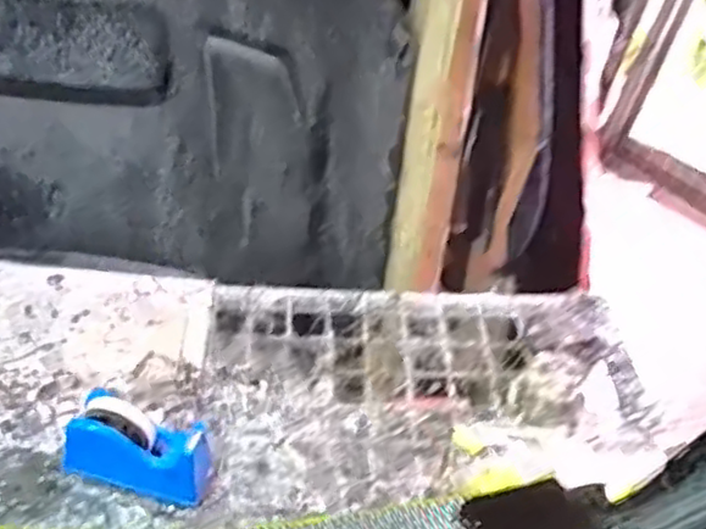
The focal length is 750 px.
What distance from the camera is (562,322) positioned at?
1.018 meters

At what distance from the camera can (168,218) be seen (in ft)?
5.960

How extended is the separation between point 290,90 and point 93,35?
453 millimetres

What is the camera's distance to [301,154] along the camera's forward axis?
1763 millimetres

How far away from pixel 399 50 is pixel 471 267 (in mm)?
585

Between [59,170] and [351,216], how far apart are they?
727mm

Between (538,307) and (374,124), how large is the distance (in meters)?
0.741

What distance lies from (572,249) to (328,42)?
33.00 inches

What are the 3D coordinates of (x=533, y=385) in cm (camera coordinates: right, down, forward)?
(21.8, 15.0, 94.3)

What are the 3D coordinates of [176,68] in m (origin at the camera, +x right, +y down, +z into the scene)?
(-0.402, -0.440, 1.677)

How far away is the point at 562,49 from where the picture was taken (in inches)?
70.71

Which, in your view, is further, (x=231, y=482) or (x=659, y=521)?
(x=231, y=482)

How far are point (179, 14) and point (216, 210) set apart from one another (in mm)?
456

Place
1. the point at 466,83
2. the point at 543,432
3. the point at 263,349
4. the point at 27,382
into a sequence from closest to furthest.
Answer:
the point at 543,432, the point at 27,382, the point at 263,349, the point at 466,83

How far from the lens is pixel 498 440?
806mm

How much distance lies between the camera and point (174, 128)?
5.740 feet

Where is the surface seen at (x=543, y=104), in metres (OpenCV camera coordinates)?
(0.435, -0.371, 1.817)

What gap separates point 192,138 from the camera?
1.758 meters

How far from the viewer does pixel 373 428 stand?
3.097 feet

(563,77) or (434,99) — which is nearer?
(434,99)

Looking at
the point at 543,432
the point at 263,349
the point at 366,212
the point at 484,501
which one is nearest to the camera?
the point at 484,501

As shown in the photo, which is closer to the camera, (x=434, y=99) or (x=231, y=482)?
(x=231, y=482)

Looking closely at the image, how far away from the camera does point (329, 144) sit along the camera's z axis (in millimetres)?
1730
